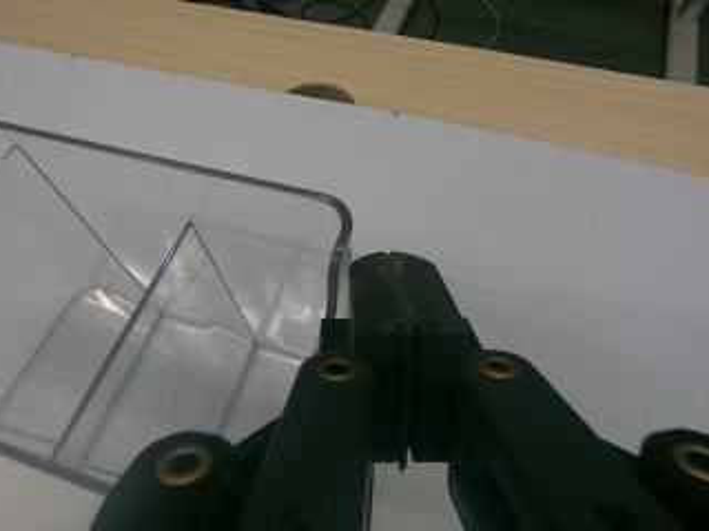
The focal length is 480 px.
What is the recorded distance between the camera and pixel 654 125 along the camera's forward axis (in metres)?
0.27

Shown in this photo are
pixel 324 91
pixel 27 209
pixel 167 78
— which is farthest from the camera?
pixel 324 91

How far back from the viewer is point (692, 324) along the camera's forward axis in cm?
18.7

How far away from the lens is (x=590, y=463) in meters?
0.05

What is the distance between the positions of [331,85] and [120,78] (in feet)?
0.40

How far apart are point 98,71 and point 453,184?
21.5cm

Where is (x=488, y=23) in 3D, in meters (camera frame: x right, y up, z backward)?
(0.376, 0.683, -1.354)

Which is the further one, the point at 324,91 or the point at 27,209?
the point at 324,91

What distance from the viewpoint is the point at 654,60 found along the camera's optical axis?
1252mm

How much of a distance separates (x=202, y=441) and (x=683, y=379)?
183mm

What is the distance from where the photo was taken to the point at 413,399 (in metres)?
0.08

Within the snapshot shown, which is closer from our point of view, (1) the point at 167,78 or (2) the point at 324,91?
(1) the point at 167,78

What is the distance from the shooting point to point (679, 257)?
0.665 feet

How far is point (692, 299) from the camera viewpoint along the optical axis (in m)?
0.19

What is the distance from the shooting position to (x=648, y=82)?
0.29m

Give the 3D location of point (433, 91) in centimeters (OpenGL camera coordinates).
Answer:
(4.7, 10.5, -29.0)

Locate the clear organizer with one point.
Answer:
[96,332]

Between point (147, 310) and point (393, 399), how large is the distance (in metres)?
0.15
